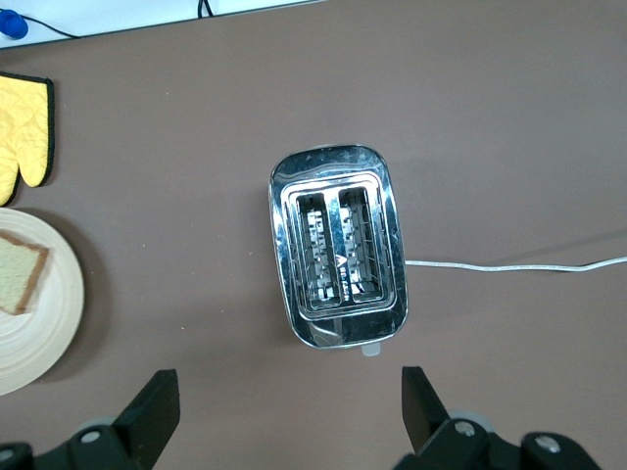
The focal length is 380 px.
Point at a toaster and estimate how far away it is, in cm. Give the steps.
Position in the image: (338, 246)
Endpoints: (319, 148), (357, 345)
Size in the image = √((357 - 319)² + (345 - 148)²) = 201 px
True size ≈ 24.6 cm
Distance from the camera = focal length · true size / size in the image = 380 · 24.6 / 201 = 46.5 cm
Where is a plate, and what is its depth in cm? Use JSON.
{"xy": [39, 324], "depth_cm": 62.6}
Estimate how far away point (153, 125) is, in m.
0.644
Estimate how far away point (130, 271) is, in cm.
64.3
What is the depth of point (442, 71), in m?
0.643
